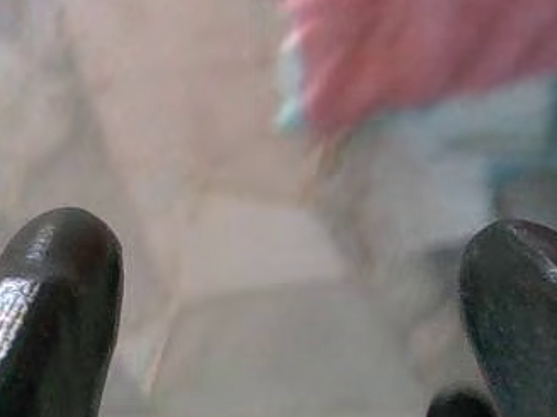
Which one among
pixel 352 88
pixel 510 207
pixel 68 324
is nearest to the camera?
pixel 68 324

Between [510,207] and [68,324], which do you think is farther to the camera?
[510,207]

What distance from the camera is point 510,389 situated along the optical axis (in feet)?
0.296

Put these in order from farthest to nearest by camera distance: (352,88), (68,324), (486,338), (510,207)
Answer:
1. (510,207)
2. (352,88)
3. (486,338)
4. (68,324)

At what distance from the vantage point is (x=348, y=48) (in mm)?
267

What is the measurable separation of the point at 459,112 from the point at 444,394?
447mm

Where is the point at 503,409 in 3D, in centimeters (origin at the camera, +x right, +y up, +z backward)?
(3.0, -2.6, -9.2)

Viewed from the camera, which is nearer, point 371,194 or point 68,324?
point 68,324

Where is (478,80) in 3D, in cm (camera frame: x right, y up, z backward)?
(7.4, 4.8, -26.0)

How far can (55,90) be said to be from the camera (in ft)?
2.438

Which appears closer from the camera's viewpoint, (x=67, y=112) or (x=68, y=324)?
(x=68, y=324)

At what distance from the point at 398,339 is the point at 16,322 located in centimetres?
63.4

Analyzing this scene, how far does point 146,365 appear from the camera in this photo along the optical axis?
705 millimetres

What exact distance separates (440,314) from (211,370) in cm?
23.3

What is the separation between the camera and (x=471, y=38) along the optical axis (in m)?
0.252

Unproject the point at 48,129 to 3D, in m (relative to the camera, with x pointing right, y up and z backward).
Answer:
(-0.250, 0.086, -0.741)

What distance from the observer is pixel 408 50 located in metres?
0.259

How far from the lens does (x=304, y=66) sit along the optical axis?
0.278 meters

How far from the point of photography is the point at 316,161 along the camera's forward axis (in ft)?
2.292

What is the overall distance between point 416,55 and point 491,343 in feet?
0.596

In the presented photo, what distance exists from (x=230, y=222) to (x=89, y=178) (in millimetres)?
161

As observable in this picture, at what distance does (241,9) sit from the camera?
0.721 meters
